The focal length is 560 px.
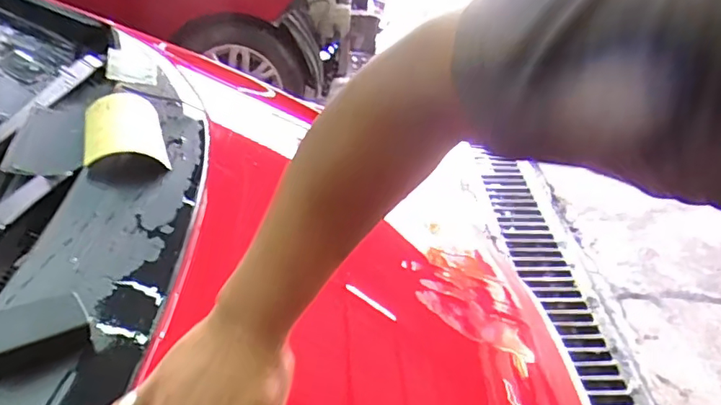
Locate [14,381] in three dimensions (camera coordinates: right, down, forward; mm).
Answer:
(-276, 143, 445)

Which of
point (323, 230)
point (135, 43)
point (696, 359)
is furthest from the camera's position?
point (696, 359)

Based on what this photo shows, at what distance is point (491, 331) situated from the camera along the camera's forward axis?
26.16 inches

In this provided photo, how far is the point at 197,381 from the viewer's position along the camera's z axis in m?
0.41

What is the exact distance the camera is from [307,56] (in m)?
2.79

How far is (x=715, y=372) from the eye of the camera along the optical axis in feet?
5.42

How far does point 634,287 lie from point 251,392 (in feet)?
6.23

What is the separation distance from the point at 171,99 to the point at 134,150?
0.19m

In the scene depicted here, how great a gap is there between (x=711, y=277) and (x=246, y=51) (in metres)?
2.10

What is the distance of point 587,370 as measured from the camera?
169.8cm

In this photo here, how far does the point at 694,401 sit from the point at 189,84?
1.59 metres

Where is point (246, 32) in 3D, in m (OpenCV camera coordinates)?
(-0.517, -0.768, 2.519)

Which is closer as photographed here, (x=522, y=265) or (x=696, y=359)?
(x=696, y=359)

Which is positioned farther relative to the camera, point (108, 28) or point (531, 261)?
point (531, 261)

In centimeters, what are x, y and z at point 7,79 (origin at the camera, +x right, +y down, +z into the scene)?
(-54.2, -18.9, 85.5)

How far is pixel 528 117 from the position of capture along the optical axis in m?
0.30

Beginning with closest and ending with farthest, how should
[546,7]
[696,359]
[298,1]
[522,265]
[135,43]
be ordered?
[546,7] < [135,43] < [696,359] < [522,265] < [298,1]

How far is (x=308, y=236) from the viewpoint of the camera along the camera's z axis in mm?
407

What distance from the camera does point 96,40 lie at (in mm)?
1044

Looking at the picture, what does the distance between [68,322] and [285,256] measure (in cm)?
21.3

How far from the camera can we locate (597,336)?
1.80 m

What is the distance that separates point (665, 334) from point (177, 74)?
1664 mm

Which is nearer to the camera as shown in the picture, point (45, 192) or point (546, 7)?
point (546, 7)
